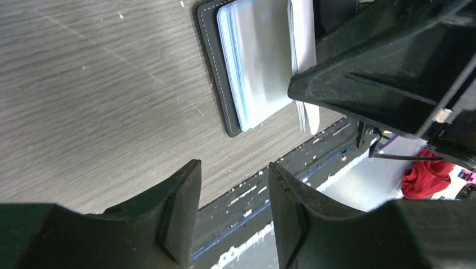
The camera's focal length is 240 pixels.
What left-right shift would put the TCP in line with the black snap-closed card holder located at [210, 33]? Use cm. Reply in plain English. To be in line with the black snap-closed card holder located at [210, 33], the fingertips should slide 1.5 centimetres to the left.
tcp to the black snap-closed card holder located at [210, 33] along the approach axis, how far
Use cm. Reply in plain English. To be level with the black snap-closed card holder located at [210, 33], the gripper must still advance 6.9 centimetres.
